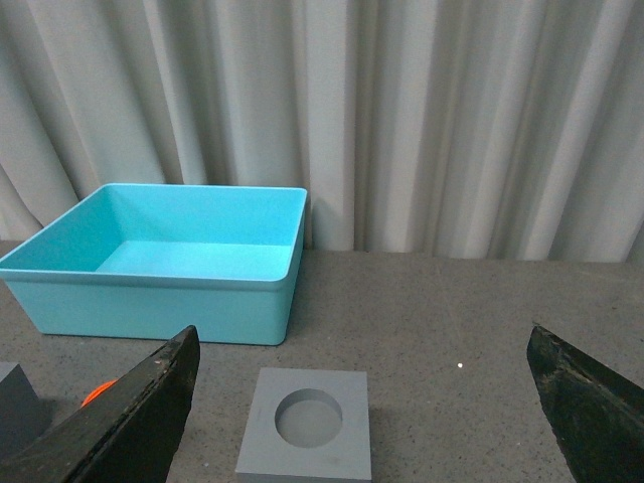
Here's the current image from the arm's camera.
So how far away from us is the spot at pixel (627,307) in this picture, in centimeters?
52.1
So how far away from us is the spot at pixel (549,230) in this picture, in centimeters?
60.3
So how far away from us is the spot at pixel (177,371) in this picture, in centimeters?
8.5
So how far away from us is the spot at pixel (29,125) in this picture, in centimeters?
57.1
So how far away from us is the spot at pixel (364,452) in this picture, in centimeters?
27.1
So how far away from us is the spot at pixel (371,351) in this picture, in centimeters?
45.4
